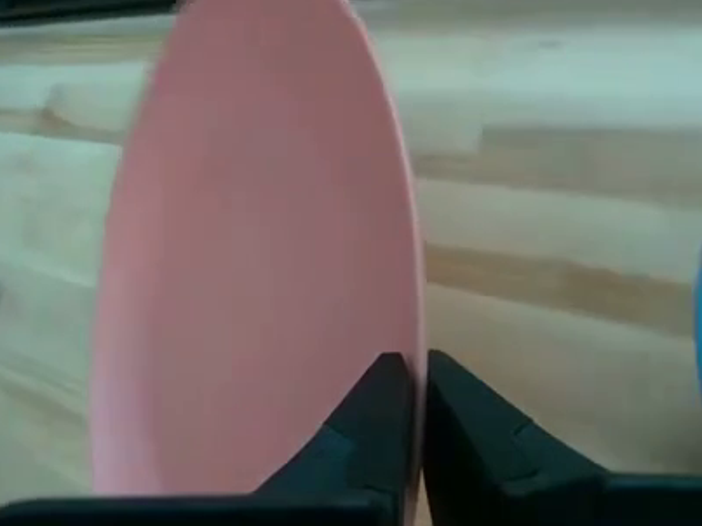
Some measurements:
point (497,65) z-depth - 23cm.
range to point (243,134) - 17cm.
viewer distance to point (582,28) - 22cm.
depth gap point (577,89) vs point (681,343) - 4cm.
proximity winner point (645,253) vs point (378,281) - Point (378,281).
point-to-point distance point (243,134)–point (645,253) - 14cm.
